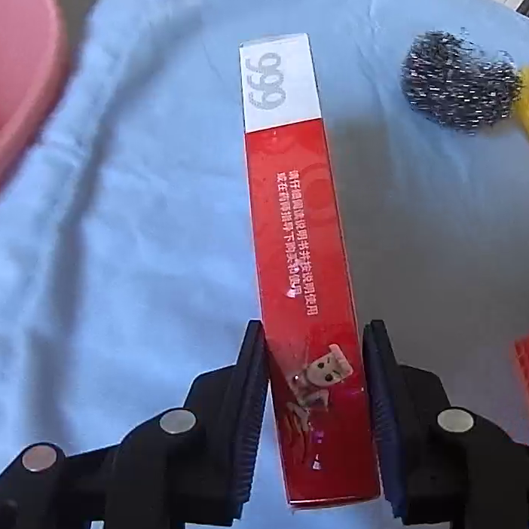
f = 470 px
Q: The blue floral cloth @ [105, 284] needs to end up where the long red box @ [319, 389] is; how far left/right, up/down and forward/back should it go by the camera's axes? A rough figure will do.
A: 81 mm right, 16 mm down, 56 mm back
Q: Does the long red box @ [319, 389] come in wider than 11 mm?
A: Yes
